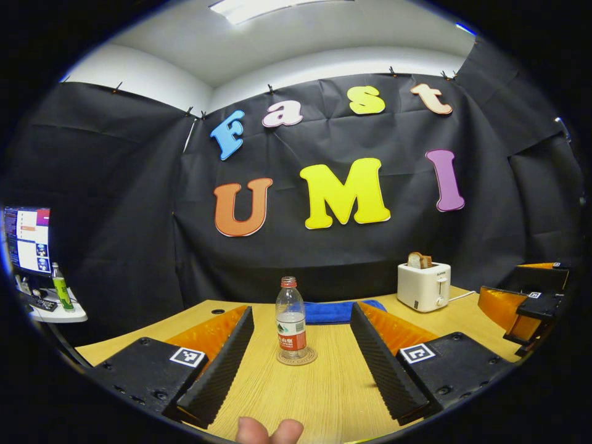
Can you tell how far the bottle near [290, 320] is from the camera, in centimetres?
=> Looks like 31.4 centimetres.
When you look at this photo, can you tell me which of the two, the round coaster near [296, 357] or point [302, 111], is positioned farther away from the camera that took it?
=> The more distant is point [302, 111].
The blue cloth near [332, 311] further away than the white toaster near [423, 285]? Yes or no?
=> yes
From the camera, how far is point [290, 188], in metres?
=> The depth is 0.777 metres.
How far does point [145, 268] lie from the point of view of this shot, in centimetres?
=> 65.2 centimetres, roughly.
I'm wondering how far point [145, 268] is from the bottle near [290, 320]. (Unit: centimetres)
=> Roughly 74.1 centimetres.
